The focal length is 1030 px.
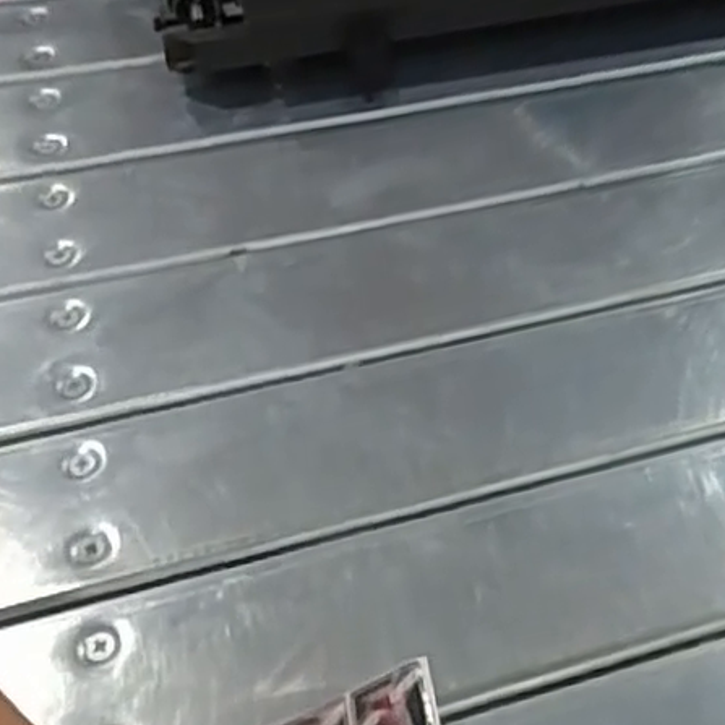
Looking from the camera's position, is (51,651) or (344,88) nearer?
(51,651)

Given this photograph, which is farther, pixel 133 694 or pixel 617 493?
pixel 617 493

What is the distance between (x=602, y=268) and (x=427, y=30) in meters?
0.240

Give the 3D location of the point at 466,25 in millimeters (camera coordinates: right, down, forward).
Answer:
(79, -256, 760)

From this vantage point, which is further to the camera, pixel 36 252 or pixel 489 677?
pixel 36 252

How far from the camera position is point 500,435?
569 mm

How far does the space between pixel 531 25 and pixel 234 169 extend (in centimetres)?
25.9

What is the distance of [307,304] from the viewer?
63.3 centimetres

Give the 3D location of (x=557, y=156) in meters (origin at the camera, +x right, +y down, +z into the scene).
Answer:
(0.137, -0.145, 0.714)

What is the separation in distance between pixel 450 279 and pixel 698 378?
0.524 ft

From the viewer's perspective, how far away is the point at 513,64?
2.531 feet

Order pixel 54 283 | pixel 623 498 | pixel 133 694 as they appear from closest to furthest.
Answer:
pixel 133 694, pixel 623 498, pixel 54 283

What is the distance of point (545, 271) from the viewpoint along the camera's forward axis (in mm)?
647

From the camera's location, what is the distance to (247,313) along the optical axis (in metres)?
0.630

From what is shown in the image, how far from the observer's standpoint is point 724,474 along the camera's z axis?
0.565 m

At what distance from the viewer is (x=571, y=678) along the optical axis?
504mm

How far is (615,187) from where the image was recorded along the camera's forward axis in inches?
27.47

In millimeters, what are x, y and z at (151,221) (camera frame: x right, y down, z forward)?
(-137, -93, 675)

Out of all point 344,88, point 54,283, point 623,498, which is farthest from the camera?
point 344,88

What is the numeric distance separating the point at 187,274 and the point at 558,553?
0.284 m

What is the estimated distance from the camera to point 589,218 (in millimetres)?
680

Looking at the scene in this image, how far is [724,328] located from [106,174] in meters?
0.417

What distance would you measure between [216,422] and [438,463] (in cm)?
12.6
